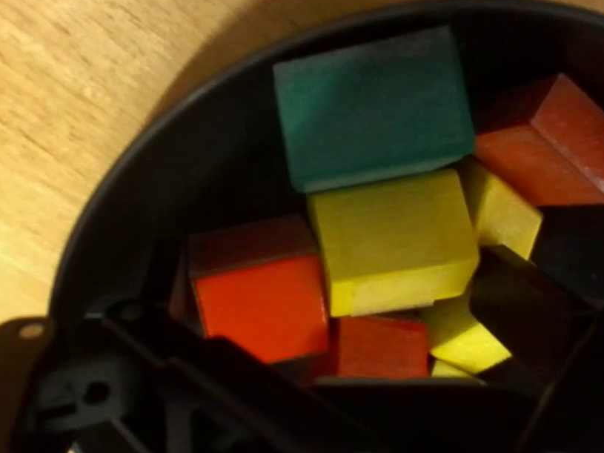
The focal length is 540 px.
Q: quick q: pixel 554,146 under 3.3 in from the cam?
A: No
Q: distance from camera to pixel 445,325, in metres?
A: Around 0.172 m
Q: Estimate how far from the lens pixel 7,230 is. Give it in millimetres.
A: Around 175 mm
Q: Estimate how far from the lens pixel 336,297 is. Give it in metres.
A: Around 0.151 m
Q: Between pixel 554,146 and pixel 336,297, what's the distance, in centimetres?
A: Around 6.5 cm
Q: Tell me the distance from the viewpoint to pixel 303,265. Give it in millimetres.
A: Around 150 mm
